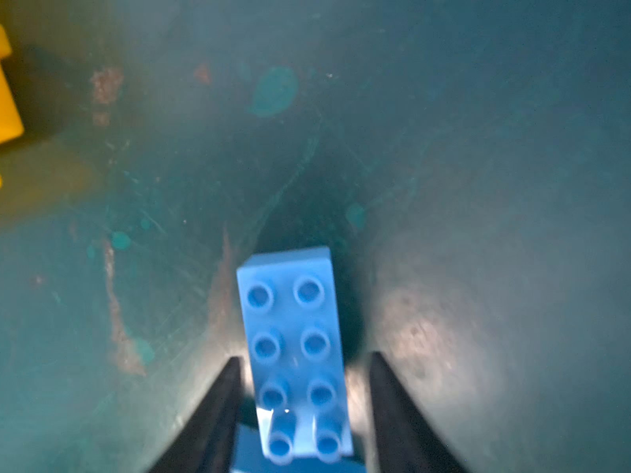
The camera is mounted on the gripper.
**Question:** In this picture, how far from the camera is the point at column 538, row 385? [inches] No need to be exact.
**Answer:** ~4 inches

**Question:** how far the point at column 105, row 450 from the point at column 555, row 323
[inches] No need to be exact.
**Answer:** ~8 inches

**Question:** How far is the point at column 353, row 182 from where the picture was taken? [inches] No need to be exact.
**Answer:** ~4 inches

